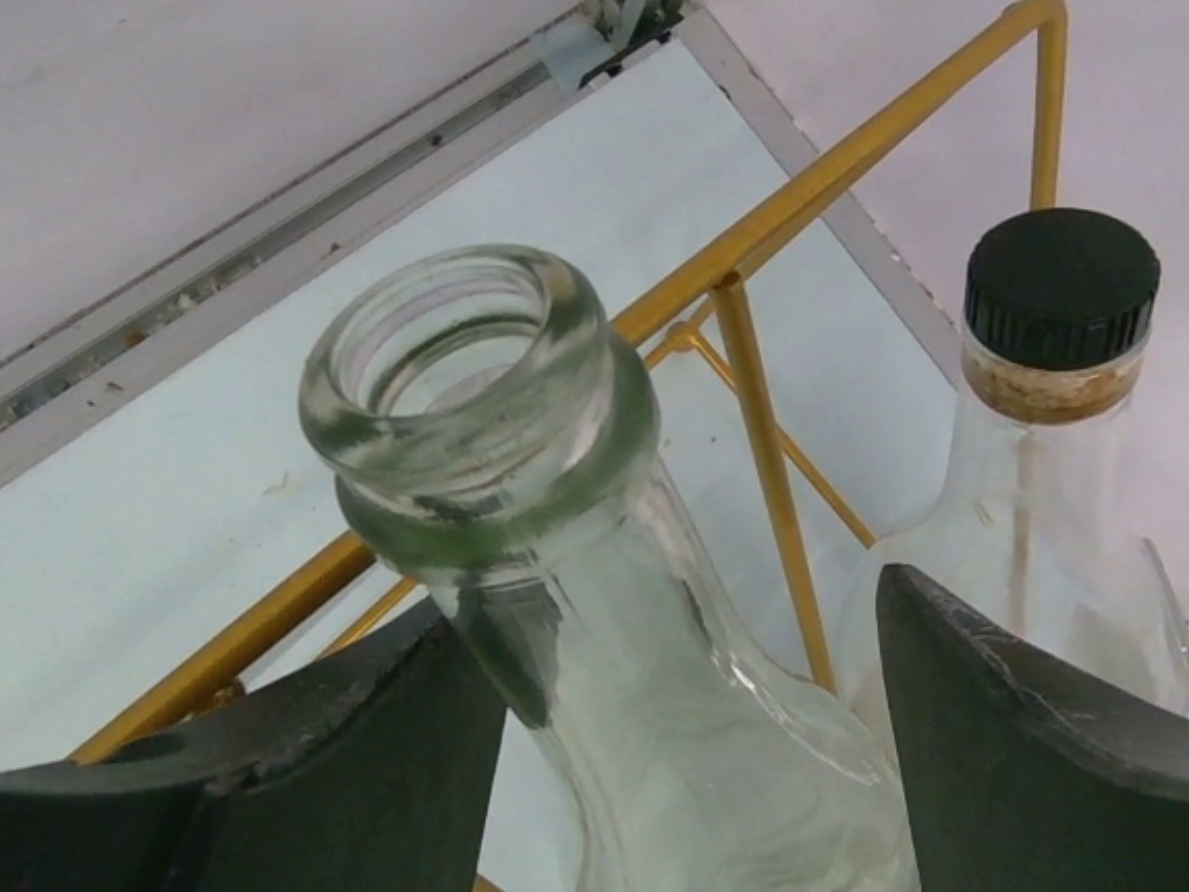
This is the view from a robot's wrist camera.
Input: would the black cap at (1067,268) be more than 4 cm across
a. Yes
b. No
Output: b. No
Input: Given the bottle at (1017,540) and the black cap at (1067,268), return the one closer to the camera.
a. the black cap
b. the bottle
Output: a. the black cap
